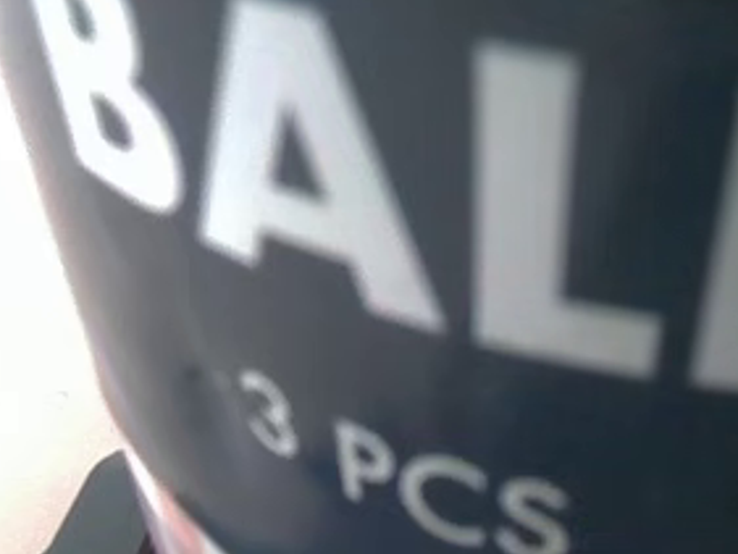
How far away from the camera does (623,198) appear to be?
0.038 meters

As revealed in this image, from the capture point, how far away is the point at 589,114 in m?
0.038

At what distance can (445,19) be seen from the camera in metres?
0.039

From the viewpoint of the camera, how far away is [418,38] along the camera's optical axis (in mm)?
39

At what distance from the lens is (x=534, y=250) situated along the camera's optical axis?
0.134ft

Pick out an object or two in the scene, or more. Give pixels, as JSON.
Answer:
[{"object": "printed tube", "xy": [663, 284]}]

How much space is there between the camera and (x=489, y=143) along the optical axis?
0.040 metres

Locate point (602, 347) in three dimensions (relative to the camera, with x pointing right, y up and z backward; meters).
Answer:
(0.010, -0.003, -0.041)

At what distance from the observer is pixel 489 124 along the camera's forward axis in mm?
40

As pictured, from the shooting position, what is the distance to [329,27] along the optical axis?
0.041m
